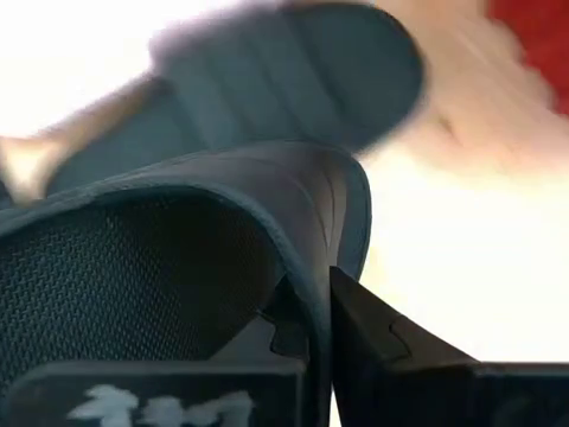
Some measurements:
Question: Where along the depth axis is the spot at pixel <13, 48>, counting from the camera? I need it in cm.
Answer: 23.9 centimeters

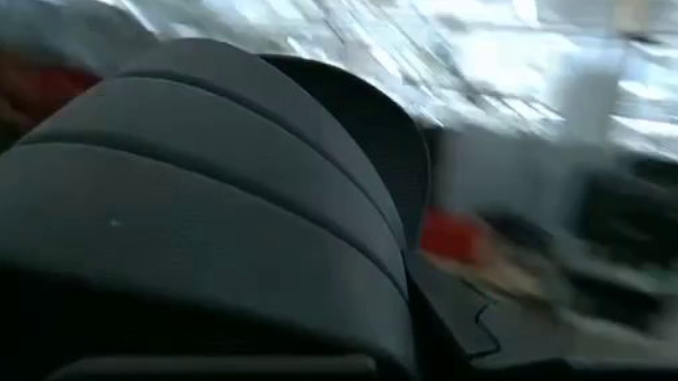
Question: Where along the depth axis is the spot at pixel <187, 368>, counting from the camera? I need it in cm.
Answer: 3.5 centimeters

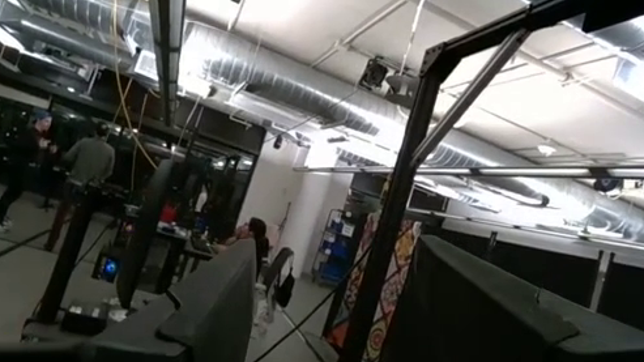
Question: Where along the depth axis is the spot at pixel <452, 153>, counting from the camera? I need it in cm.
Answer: 496.0 centimeters

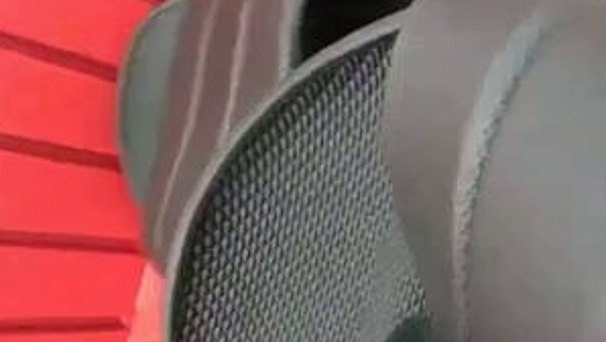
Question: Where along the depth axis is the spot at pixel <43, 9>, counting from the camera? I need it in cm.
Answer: 22.4 centimeters

